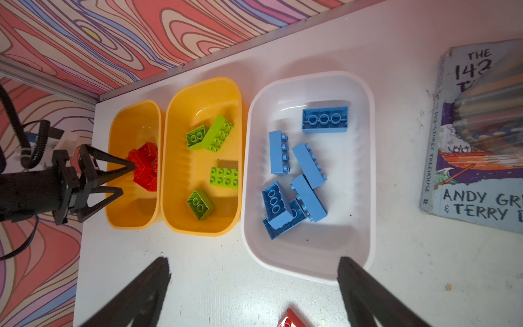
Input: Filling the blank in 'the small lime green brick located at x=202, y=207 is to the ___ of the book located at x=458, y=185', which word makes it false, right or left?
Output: right
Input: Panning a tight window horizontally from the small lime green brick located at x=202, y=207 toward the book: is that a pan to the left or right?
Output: right
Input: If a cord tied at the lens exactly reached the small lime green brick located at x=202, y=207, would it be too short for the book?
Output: no
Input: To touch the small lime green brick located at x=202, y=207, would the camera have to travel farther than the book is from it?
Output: yes
